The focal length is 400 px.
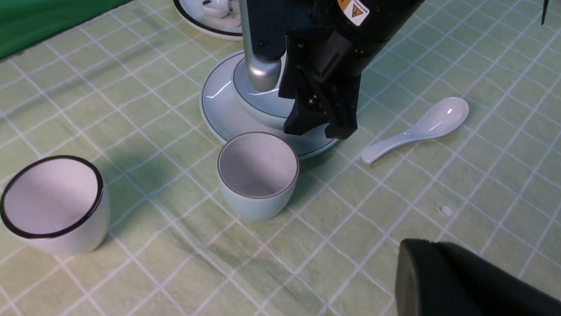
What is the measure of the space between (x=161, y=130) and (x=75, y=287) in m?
0.18

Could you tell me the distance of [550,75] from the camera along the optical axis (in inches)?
22.52

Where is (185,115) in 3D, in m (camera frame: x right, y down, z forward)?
(-0.112, -0.049, 0.475)

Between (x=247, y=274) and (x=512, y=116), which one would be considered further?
(x=512, y=116)

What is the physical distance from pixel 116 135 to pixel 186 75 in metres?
0.12

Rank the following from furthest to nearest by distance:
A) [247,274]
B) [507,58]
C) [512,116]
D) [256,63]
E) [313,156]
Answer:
[507,58], [512,116], [313,156], [247,274], [256,63]

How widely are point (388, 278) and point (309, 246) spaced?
0.260 ft

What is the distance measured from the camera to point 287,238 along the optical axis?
0.40 metres

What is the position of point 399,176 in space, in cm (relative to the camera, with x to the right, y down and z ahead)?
(13.3, 2.0, 45.0)

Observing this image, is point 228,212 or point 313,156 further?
point 313,156

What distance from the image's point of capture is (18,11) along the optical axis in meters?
0.49

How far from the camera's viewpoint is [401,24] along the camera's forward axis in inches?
11.47

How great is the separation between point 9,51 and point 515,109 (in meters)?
0.64

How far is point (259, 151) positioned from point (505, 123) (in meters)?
0.33

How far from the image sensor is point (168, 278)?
0.36 meters

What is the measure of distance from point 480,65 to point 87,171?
521 millimetres

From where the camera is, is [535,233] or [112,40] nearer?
[535,233]

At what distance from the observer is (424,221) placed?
0.42m

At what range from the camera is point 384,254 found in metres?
0.40

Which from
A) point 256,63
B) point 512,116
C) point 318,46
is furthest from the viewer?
point 512,116

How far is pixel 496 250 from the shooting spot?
1.339ft

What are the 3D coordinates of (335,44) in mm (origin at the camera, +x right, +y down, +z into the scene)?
(42, -86, 309)

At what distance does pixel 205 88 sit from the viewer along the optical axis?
480 millimetres
